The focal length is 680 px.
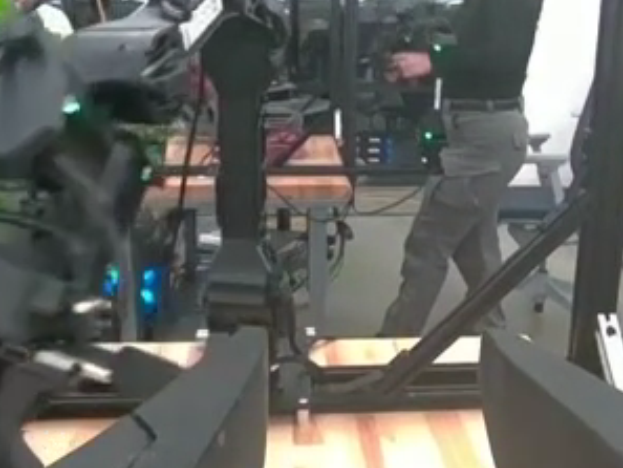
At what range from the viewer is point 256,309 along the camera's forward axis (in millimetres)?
669

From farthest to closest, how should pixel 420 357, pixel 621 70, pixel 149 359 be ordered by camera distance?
pixel 420 357
pixel 621 70
pixel 149 359

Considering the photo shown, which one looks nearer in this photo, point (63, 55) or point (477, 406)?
point (63, 55)

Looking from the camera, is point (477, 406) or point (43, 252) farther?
point (477, 406)

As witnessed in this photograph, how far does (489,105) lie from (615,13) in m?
1.465

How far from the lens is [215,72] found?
0.621 m

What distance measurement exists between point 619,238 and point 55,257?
54.9 cm

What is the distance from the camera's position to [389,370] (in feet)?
2.417

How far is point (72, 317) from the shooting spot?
1.124 feet

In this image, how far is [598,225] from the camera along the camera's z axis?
0.675 metres

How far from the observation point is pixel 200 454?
2.55 inches

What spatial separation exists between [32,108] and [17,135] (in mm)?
15

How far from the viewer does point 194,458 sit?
0.209 feet

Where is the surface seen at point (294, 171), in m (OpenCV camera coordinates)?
(-0.049, -0.186, 2.016)

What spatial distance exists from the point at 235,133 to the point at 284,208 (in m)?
1.240

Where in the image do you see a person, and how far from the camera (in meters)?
[470, 112], 2.054 meters

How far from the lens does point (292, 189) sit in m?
1.868

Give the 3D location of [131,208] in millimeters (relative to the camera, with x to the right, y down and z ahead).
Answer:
(-102, -14, 386)
